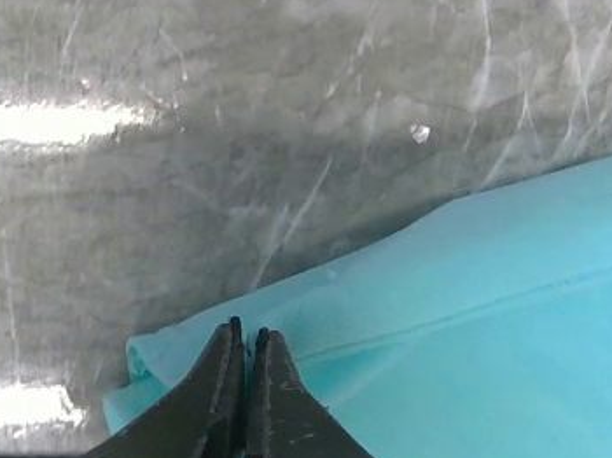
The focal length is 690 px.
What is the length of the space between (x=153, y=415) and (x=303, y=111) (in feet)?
0.508

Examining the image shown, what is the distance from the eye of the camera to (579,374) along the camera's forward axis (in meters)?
0.257

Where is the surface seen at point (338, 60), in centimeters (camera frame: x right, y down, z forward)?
(1.1, -5.7, 23.4)

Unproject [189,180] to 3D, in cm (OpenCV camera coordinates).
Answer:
(-3.8, -1.6, 22.6)

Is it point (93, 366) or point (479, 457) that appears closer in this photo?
point (93, 366)

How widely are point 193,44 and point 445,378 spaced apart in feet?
0.471

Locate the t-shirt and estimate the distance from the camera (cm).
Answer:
[563,366], 25.5 cm

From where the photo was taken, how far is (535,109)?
0.831 ft

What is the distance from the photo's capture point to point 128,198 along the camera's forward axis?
0.221 meters

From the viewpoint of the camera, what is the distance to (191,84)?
0.731 feet

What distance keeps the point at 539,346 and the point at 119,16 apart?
0.604 ft

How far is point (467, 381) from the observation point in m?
0.247

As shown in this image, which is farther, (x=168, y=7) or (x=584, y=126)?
(x=584, y=126)

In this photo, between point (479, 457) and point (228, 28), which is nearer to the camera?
point (228, 28)

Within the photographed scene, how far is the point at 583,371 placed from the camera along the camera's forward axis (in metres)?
0.257

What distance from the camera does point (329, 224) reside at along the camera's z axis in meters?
0.239

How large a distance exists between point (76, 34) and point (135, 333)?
0.319 feet

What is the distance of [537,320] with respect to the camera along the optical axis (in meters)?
0.248
